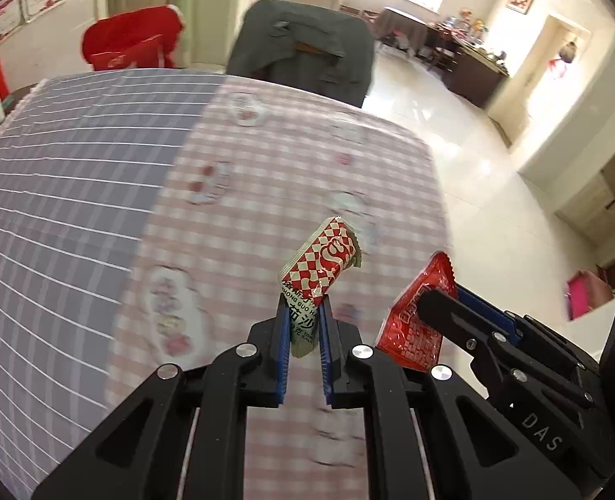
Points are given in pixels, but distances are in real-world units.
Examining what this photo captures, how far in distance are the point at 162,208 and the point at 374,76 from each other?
8.752 ft

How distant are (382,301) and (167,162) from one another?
0.933 feet

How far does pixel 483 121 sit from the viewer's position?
2380 millimetres

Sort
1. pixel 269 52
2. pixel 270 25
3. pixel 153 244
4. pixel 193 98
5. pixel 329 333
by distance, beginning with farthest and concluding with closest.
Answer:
pixel 269 52 > pixel 270 25 > pixel 193 98 > pixel 153 244 > pixel 329 333

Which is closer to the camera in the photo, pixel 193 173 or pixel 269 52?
pixel 193 173

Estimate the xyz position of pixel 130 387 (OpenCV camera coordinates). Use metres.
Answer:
(-0.148, 0.118, 0.155)

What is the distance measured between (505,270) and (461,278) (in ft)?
1.563

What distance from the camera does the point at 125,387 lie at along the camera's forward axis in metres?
0.154

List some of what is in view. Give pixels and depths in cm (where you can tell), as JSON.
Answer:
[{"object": "grey-covered chair", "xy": [303, 52], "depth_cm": 74.3}, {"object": "red wrapper", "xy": [412, 335], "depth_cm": 11.9}, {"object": "red-and-white checked sachet", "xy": [322, 265], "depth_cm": 12.2}, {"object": "grey grid cloth", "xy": [65, 181]}]

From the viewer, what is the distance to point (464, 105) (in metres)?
2.460

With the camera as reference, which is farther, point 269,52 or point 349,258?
point 269,52

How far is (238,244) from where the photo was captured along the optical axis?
0.237m

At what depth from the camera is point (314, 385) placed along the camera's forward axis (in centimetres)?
19.4

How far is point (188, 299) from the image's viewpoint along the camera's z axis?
20.4 centimetres

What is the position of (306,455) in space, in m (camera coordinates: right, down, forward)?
(0.000, 0.171, 0.163)

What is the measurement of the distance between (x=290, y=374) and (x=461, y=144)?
240.3 cm

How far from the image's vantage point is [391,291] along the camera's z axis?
247mm

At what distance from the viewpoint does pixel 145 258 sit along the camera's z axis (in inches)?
8.22
